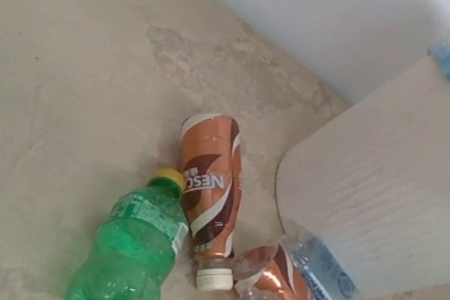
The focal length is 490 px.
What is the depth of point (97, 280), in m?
0.315
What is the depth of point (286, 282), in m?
0.440
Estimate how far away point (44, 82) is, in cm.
41.4
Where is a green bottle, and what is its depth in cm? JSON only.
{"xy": [112, 294], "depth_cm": 31.3}
